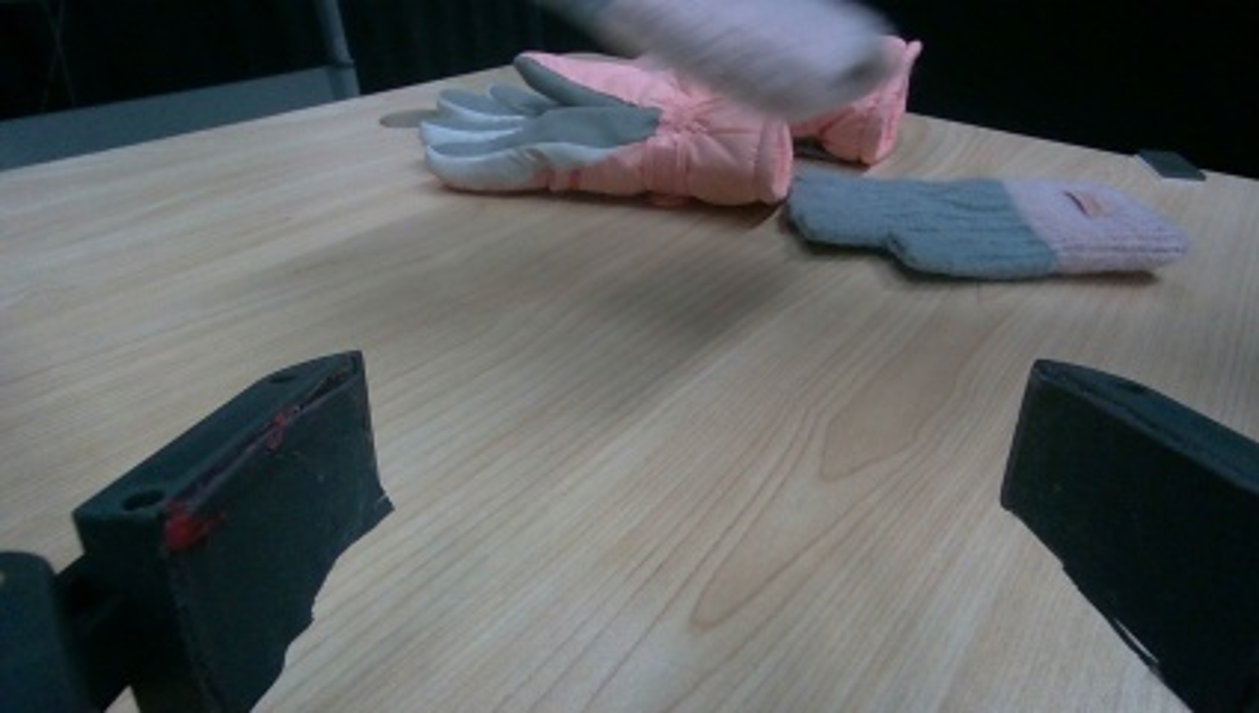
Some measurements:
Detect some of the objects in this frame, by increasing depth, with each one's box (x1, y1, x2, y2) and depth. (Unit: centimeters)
1. gray knit glove: [787, 166, 1188, 279]; 28.3 cm
2. pink winter glove: [422, 53, 793, 205]; 32.6 cm
3. pink winter glove: [790, 36, 920, 166]; 35.5 cm

